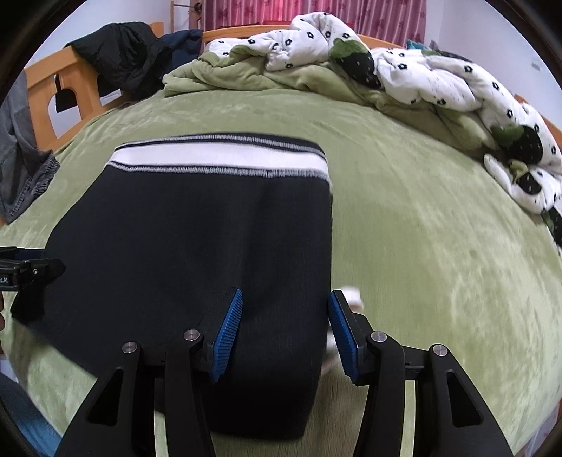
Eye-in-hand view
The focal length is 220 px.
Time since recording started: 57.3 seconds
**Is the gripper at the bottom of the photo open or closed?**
Open

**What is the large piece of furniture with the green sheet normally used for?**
Sleeping on

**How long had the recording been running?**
The recording had been running for 57.3 seconds.

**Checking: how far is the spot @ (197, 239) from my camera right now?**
148 mm

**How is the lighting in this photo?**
The scene is brightly and fairly evenly lit, with small patches of light dotted over the sheet.

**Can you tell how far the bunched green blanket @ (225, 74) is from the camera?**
528 mm

